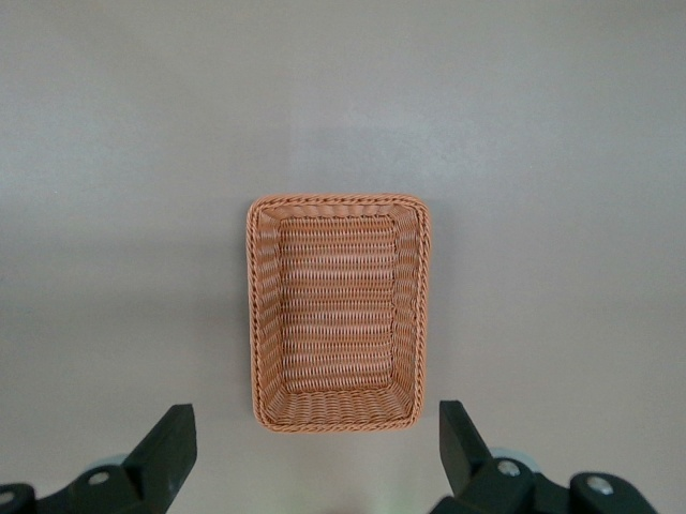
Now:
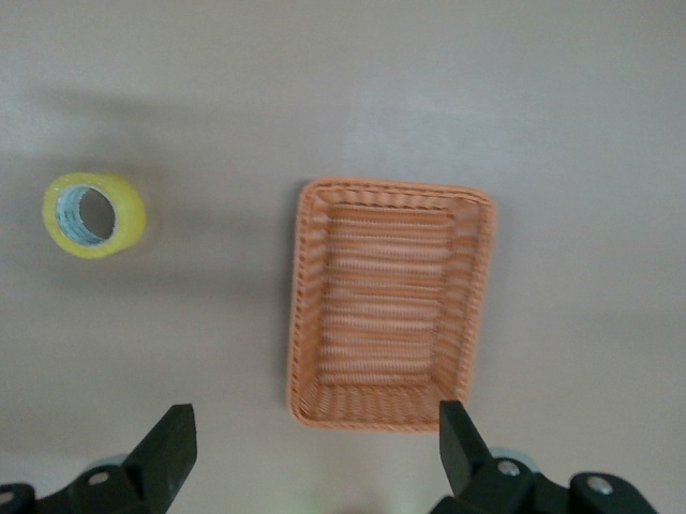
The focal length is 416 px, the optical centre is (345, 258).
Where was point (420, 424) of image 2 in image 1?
[384, 422]
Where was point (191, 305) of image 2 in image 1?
[158, 326]
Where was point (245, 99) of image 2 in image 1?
[192, 129]
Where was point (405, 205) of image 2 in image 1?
[348, 215]
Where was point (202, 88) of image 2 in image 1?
[150, 122]
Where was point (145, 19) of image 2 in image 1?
[93, 64]
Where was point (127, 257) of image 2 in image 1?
[93, 285]
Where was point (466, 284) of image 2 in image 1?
[413, 285]
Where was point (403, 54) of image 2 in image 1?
[334, 76]
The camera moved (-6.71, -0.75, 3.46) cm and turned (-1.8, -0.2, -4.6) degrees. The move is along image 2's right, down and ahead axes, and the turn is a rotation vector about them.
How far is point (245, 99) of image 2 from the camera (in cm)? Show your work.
In image 1: (192, 129)
Lens distortion: small
Corrected for the turn = (192, 129) rotated by (1.8, 0.2, 4.6) degrees = (203, 103)
Shift in x = 203 - 245 = -42 px
Pixels from centre = 203 - 345 = -142 px
Depth = (focal length * move right - pixels from centre * move ahead) / shift = (416 * (-6.71) - (-142) * 3.46) / (-42) = (-2791.36 - (-491.32)) / (-42) = -2300.04 / (-42) = 54.8 cm
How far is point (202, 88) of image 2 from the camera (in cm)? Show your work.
In image 1: (150, 122)
Lens distortion: small
Corrected for the turn = (150, 122) rotated by (1.8, 0.2, 4.6) degrees = (162, 92)
Shift in x = 162 - 202 = -40 px
Pixels from centre = 162 - 345 = -183 px
Depth = (focal length * move right - pixels from centre * move ahead) / shift = (416 * (-6.71) - (-183) * 3.46) / (-40) = (-2791.36 - (-633.18)) / (-40) = -2158.18 / (-40) = 54.0 cm
